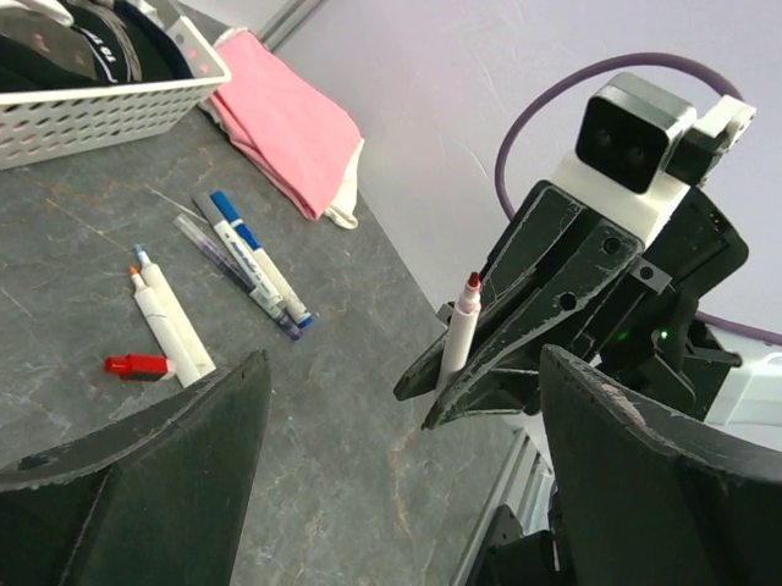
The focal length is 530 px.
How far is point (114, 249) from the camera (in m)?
0.356
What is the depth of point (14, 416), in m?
0.252
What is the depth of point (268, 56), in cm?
68.6
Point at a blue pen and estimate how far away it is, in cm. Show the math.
Pixel: (296, 308)
Opposite edges: (214, 192), (307, 325)
Size in the image = sqrt((307 - 214)^2 + (325 - 192)^2) = 162 px
Physical size: about 14.3 cm
Depth = focal length * physical size / size in the image = 530 * 14.3 / 162 = 46.8 cm
